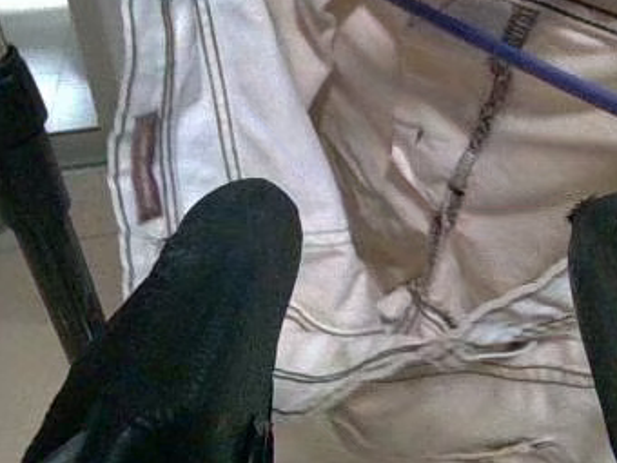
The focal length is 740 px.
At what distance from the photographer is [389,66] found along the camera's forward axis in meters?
0.338

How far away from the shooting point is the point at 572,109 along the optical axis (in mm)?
276

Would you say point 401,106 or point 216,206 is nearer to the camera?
point 216,206

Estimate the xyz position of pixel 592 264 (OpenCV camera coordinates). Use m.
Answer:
(0.036, 0.004, 0.092)

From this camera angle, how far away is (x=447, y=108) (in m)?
0.324

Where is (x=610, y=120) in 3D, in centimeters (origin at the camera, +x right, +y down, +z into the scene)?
(11.4, -4.1, 26.6)

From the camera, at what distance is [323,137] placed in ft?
1.299

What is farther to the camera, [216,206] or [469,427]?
[469,427]

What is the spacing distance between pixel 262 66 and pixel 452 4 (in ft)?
0.355

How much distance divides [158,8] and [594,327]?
27.8 centimetres

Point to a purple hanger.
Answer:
[532,62]

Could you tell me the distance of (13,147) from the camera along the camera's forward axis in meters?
0.305

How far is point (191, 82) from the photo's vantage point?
349 millimetres

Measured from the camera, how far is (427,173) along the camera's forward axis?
1.148 feet

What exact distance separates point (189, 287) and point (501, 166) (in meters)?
0.258

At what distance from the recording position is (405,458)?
398 mm

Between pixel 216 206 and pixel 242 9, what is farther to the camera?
pixel 242 9

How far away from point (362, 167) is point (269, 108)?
58 mm
